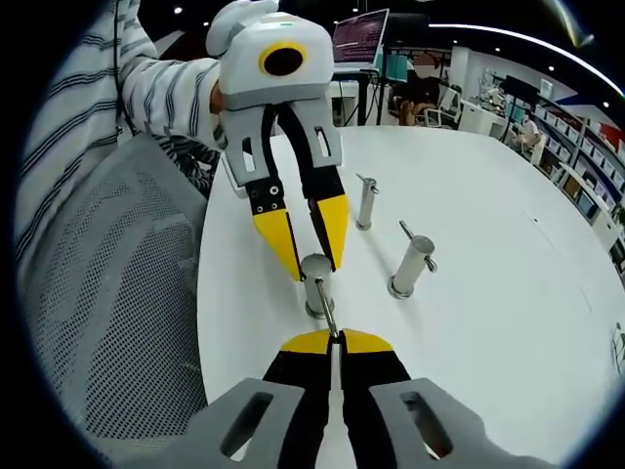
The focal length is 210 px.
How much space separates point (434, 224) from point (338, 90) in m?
1.875

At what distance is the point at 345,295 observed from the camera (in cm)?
18.5

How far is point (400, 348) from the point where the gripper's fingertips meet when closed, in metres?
0.070

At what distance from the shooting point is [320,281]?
0.412 feet

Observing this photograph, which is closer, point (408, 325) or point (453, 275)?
point (408, 325)

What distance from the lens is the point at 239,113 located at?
0.116 m

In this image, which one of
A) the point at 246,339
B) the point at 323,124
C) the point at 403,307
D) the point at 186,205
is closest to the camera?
the point at 323,124

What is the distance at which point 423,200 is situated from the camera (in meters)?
0.286

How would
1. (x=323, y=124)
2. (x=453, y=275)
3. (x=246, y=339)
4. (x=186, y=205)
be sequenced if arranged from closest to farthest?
(x=323, y=124)
(x=246, y=339)
(x=453, y=275)
(x=186, y=205)

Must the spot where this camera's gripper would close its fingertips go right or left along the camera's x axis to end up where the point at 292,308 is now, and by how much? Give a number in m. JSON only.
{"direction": "left", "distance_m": 0.034}

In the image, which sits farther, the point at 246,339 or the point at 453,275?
the point at 453,275

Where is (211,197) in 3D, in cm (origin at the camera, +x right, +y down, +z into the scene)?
(-18.9, -6.7, 29.8)

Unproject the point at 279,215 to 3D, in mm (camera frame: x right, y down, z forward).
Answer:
(-28, -14, 120)

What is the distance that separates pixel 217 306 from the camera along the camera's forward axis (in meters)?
0.175

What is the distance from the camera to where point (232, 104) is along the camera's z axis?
0.351ft

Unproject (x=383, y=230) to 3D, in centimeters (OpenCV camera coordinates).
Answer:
(6.9, -1.0, 24.3)

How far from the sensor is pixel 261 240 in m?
0.233

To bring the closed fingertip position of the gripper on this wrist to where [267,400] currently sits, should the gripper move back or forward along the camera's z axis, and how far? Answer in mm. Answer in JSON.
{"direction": "back", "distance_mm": 77}

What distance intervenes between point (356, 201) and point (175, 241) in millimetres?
253

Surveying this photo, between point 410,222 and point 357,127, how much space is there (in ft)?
1.306

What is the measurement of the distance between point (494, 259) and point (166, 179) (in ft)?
1.539

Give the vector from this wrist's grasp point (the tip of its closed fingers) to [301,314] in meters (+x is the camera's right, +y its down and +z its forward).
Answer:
(-0.026, 0.004, 0.047)

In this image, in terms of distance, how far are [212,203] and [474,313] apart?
0.377 m

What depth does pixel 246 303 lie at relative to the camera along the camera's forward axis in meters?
0.179

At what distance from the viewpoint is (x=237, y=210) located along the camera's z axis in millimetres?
273

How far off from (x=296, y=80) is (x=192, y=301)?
0.826 feet

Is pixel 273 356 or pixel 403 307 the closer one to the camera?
pixel 273 356
